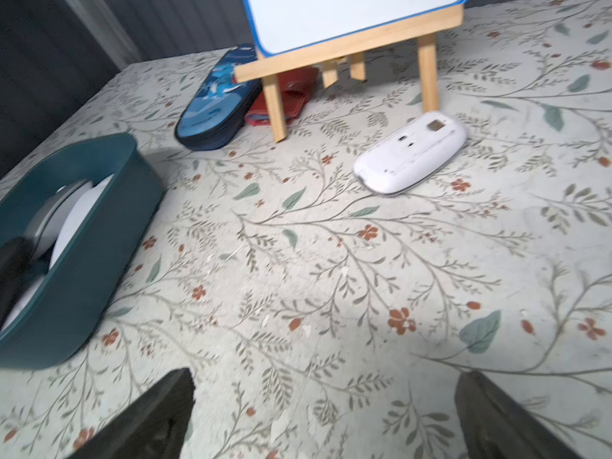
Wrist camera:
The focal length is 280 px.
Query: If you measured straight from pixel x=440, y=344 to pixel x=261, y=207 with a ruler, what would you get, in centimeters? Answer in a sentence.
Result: Pixel x=440, y=344 and pixel x=261, y=207 are 20.7 cm apart.
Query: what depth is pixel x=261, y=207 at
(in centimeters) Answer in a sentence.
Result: Along the camera's viewing axis, pixel x=261, y=207 is 30.5 cm out.
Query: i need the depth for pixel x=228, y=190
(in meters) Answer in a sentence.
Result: Pixel x=228, y=190 appears at a camera distance of 0.338 m.
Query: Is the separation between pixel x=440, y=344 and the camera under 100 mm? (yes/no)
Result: No.
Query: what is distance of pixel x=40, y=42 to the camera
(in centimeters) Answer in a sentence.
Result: From the lens, pixel x=40, y=42 is about 62.5 cm away.
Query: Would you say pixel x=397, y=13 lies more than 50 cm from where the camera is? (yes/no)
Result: No.
